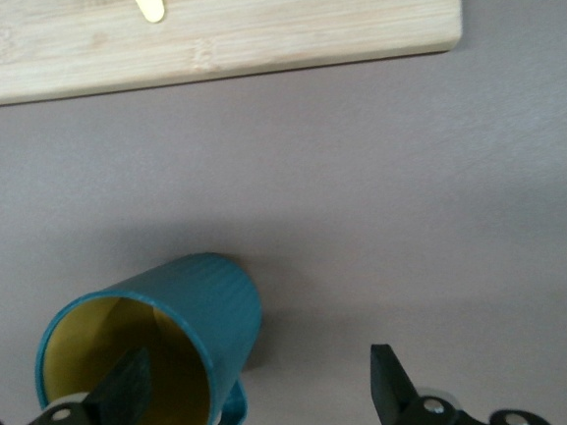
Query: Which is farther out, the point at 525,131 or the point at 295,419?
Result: The point at 295,419 is the farther one.
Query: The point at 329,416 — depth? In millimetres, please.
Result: Roughly 238 mm.
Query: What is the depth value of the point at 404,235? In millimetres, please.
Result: Roughly 221 mm from the viewpoint.
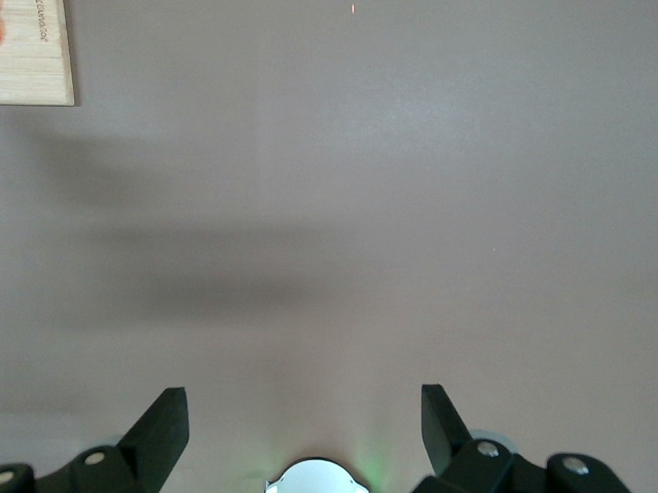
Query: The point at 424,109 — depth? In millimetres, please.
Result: Roughly 580 mm.
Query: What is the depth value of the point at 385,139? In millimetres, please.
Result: Roughly 591 mm from the viewpoint.
